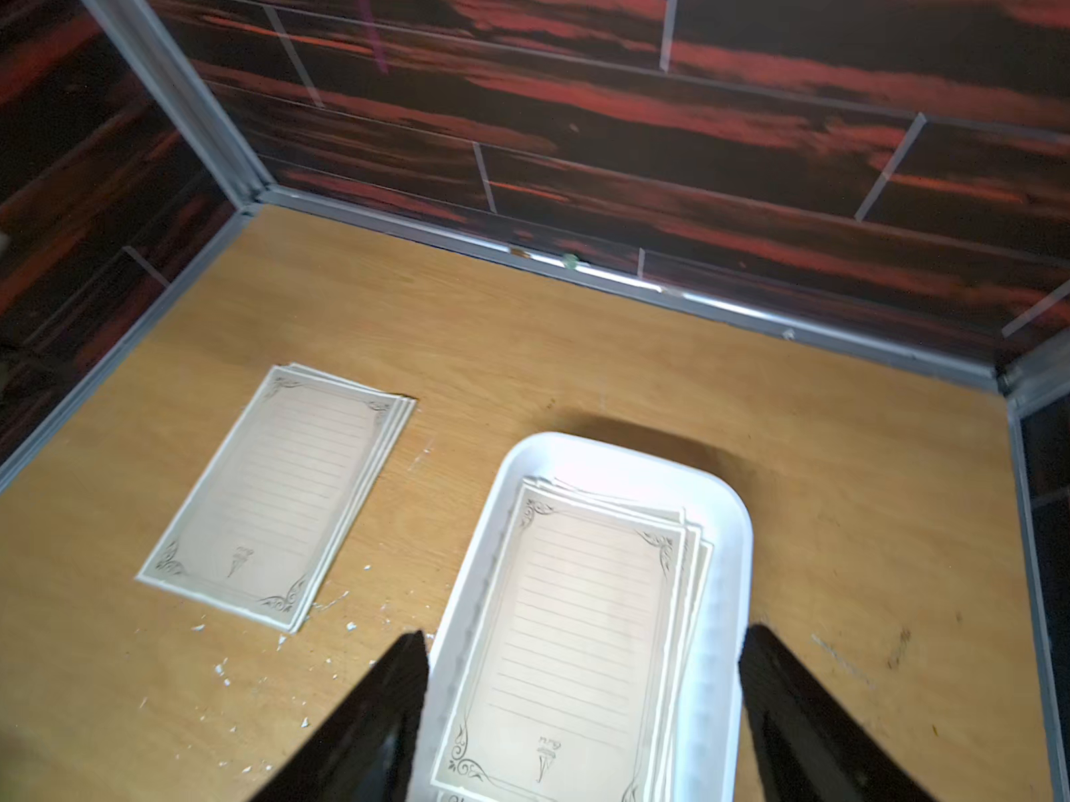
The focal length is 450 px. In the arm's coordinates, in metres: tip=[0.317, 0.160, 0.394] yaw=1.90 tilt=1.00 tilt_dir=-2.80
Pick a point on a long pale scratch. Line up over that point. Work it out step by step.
Long pale scratch: at (816, 639)
Where the gripper would land: (581, 678)
Offset right in the image ≈ 0.227 m
Offset up in the image ≈ 0.033 m
Image right, in the arm's axes = (cos(yaw), sin(yaw)) = (cos(1.90), sin(1.90)) = (-0.323, 0.946)
Image up, in the arm's axes = (-sin(yaw), cos(yaw)) = (-0.946, -0.323)
Move = offset right × image right + offset up × image up = 0.227 × (-0.323, 0.946) + 0.033 × (-0.946, -0.323) = (-0.105, 0.204) m
Goal = tip + move = (0.317, 0.160) + (-0.105, 0.204) = (0.212, 0.364) m
Distance to move = √((-0.105)² + 0.204²) = 0.229 m
Lined up before the move (within 0.02 m)? 0.229 ≥ 0.02, so no
